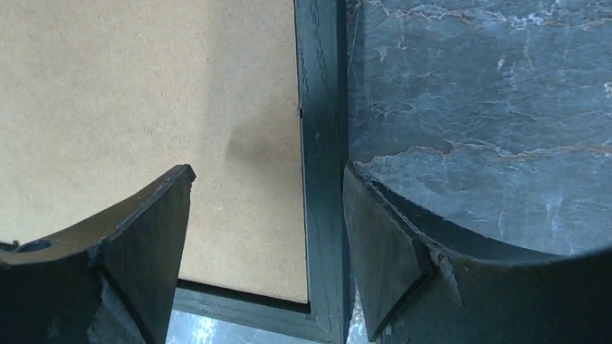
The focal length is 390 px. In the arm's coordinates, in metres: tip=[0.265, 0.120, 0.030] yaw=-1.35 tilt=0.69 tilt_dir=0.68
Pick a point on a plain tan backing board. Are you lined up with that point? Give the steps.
Plain tan backing board: pixel (91, 33)
Where the gripper would land if lowered straight down: (279, 158)
Error right in the image ≈ -0.091 m
Error up in the image ≈ 0.050 m
Image right, in the arm's axes = (cos(yaw), sin(yaw)) = (cos(-1.35), sin(-1.35)) = (0.219, -0.976)
Image up, in the arm's axes = (-sin(yaw), cos(yaw)) = (0.976, 0.219)
Move = error right · image right + error up · image up = -0.091 · (0.219, -0.976) + 0.050 · (0.976, 0.219) = (0.029, 0.100) m
New position = tip + move = (0.265, 0.120) + (0.029, 0.100) = (0.294, 0.220) m
Distance to move = √(0.029² + 0.100²) = 0.104 m
Lined up (within 0.02 m)? 0.104 ≥ 0.02, so no
